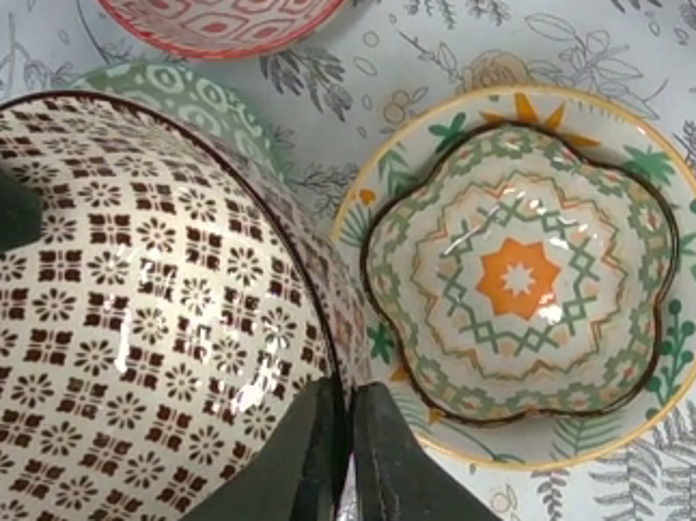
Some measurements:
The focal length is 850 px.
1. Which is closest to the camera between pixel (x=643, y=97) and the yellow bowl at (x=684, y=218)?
The yellow bowl at (x=684, y=218).
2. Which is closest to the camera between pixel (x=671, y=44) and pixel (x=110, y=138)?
Pixel (x=110, y=138).
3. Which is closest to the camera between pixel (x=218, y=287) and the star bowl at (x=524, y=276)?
Pixel (x=218, y=287).
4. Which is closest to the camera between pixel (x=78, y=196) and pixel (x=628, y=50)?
Pixel (x=78, y=196).
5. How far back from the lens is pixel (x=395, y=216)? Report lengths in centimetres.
About 28 cm.
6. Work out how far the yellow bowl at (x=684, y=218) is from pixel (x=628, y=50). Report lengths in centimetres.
About 9 cm.
